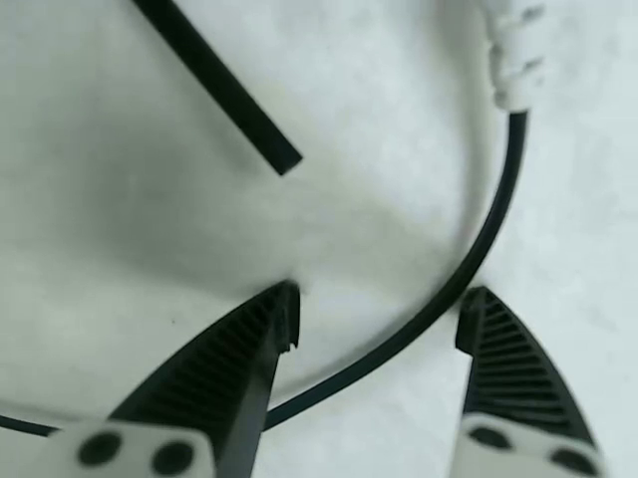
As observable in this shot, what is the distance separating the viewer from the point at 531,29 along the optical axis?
79mm

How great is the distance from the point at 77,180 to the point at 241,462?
0.07 meters

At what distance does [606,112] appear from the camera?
0.09 m

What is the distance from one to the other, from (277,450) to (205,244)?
0.09 m

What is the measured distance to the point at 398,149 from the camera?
0.09 meters

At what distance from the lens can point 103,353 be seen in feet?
0.44

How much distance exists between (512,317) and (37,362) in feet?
0.45

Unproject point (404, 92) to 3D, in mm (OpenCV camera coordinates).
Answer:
(17, -27, 86)

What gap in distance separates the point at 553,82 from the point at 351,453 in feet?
0.43

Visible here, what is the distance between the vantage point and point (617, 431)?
143 mm

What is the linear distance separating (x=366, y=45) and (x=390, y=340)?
7.6 cm

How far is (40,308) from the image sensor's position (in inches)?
4.93

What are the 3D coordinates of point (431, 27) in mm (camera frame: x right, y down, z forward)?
(20, -36, 79)

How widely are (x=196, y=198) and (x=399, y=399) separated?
0.288 ft

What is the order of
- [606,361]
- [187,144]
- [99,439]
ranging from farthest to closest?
1. [606,361]
2. [187,144]
3. [99,439]

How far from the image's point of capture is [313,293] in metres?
0.12

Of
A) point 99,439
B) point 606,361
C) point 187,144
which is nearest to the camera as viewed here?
point 99,439

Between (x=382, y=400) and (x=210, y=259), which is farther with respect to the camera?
(x=382, y=400)

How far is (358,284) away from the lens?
113mm

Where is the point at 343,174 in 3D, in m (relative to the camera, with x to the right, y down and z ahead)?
(0.006, -0.012, 0.096)

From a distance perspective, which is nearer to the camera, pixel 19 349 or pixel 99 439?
pixel 99 439

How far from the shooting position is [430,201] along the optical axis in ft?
0.32
